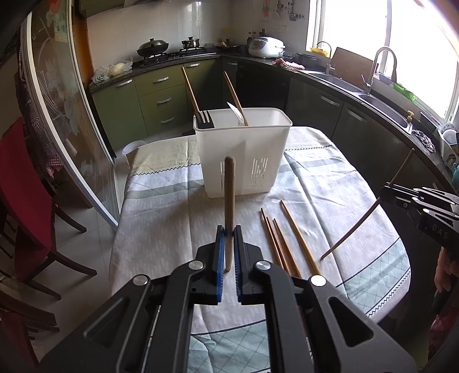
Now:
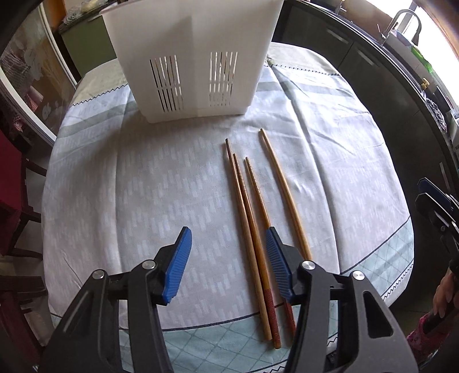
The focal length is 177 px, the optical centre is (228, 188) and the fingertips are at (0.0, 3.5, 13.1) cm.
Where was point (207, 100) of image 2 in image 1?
[249, 185]
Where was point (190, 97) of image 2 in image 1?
[240, 183]
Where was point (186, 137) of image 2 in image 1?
[235, 208]
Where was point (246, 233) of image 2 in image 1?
[279, 262]
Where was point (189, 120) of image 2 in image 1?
[235, 196]
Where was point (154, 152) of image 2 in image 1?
[216, 217]
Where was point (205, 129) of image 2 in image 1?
[246, 202]
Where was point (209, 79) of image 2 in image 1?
[251, 173]
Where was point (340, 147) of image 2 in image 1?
[332, 202]
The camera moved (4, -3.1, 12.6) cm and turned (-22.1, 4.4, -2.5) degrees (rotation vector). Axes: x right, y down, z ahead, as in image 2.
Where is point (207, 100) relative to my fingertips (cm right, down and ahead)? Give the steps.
Match in image 1: (249, 185)
Lens distortion: small
Corrected for the turn = (249, 185) rotated by (22.1, -4.4, 2.5) degrees = (238, 114)
Shift in x = 238 - 207 = 31 px
Pixels from centre = 238 - 228 = 10 px
Depth = (focal length * move right - pixels from centre * move ahead) / shift = (177 * 4 - 10 * 12.6) / 31 = (708 - 126) / 31 = 582 / 31 = 18.8 cm
Right of the camera ~ -2.4 cm
Down from the camera ~ -10.2 cm
From the fingertips = (right, down, depth) - fingertips = (-2.4, -10.2, 18.8) - (0.0, 3.5, 13.1) = (-2.4, -13.7, 5.7) cm
Between the fingers? no
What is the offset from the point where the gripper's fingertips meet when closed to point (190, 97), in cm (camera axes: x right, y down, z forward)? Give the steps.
Match in image 1: (240, 183)
Lens distortion: too large to triangulate
Depth ~ 16.9 cm
Right of the camera ~ -4.0 cm
Down from the camera ~ -9.8 cm
From the fingertips = (right, down, depth) - fingertips = (-4.0, -9.8, 16.9) - (0.0, 3.5, 13.1) = (-4.0, -13.3, 3.8) cm
Between the fingers? no
